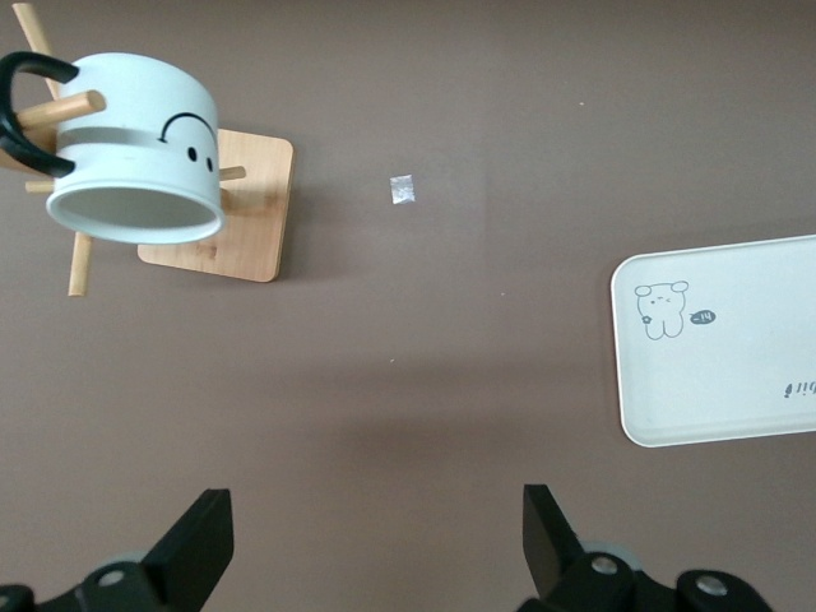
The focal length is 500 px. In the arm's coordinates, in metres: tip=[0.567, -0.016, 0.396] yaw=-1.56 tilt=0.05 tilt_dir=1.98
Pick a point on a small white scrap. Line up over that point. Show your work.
Small white scrap: at (404, 190)
Going straight down, the gripper lands at: (419, 328)
Offset right in the image ≈ -0.014 m
Offset up in the image ≈ 0.154 m
Image right, in the arm's axes = (cos(yaw), sin(yaw)) = (cos(-1.56), sin(-1.56)) = (0.011, -1.000)
Image up, in the arm's axes = (-sin(yaw), cos(yaw)) = (1.000, 0.011)
Move = offset right * image right + offset up * image up = -0.014 * (0.011, -1.000) + 0.154 * (1.000, 0.011) = (0.154, 0.016) m
New position = tip + move = (0.567, -0.016) + (0.154, 0.016) = (0.721, 0.000) m
Length of the move = sqrt(0.154^2 + 0.016^2) = 0.155 m
Lined up to begin with (within 0.02 m)? 0.155 >= 0.02, so no
